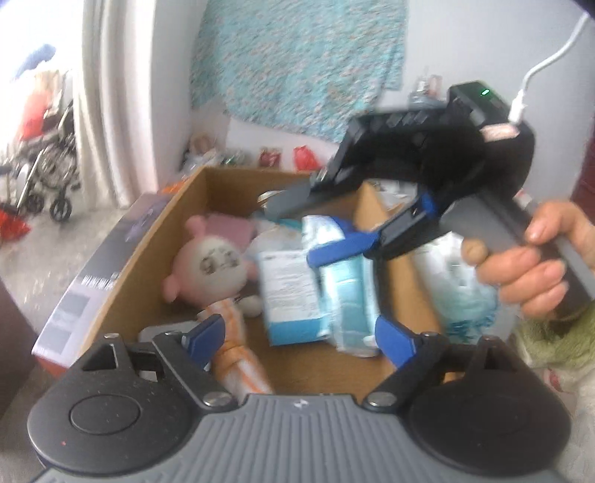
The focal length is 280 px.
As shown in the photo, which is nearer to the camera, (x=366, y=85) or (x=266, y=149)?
(x=366, y=85)

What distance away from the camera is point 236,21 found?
1315 mm

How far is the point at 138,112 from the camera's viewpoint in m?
1.152

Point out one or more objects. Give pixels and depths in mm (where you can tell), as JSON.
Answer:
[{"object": "orange-striped cloth", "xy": [238, 356]}, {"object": "blue-and-white carton", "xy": [289, 293], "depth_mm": 349}, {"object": "green towel", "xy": [557, 341]}, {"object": "teal patterned cloth", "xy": [297, 62], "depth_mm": 1511}, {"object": "wheelchair", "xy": [48, 163]}, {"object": "pink round-headed plush doll", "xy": [214, 265], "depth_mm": 326}]

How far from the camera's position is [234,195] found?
1.570 ft

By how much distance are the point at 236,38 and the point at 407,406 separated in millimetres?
2004

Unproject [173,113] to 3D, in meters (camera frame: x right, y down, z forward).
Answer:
(-0.772, -0.857, 1.423)

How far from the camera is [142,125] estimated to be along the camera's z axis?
3.936 feet

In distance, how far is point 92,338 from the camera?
17.1 centimetres

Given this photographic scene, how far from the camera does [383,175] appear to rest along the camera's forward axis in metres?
0.139

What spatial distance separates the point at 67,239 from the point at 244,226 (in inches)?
50.15

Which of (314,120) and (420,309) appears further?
(314,120)

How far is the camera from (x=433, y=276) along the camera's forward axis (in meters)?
0.312

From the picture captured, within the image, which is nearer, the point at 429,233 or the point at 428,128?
the point at 428,128

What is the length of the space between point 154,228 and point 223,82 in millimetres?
1710

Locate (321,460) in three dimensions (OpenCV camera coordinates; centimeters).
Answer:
(0.4, 3.9, 4.2)

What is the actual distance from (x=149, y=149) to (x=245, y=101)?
73.7cm

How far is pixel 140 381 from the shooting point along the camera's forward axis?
0.201 ft
